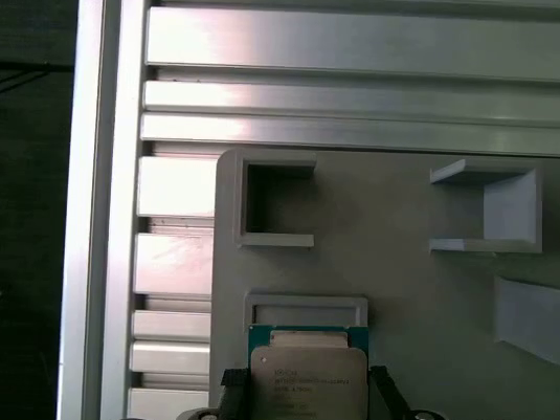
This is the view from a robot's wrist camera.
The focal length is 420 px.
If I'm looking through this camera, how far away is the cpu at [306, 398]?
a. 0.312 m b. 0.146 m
b.
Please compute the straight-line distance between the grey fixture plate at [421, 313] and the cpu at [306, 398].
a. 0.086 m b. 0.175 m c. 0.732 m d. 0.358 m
a.
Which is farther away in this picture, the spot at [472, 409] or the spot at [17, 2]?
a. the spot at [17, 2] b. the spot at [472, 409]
a.
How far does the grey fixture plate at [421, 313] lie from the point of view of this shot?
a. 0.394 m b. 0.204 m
b.
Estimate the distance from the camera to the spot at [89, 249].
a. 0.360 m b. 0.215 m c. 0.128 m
b.
